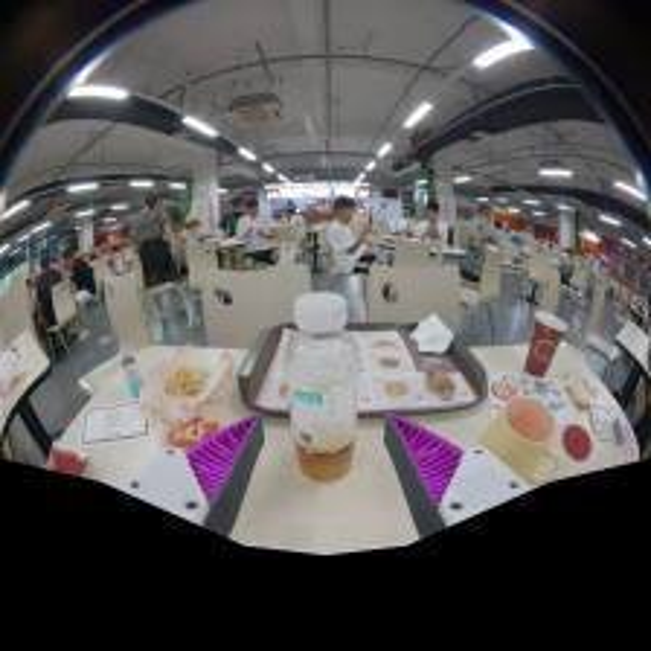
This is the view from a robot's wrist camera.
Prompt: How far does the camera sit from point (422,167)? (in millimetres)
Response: 5912

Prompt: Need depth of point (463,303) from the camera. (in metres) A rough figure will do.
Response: 1.76

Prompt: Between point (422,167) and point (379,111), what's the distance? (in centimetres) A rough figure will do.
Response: 259

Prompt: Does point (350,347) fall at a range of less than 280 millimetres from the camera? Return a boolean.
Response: True

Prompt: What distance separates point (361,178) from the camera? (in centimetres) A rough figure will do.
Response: 690

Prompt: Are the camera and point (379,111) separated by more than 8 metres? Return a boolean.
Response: False

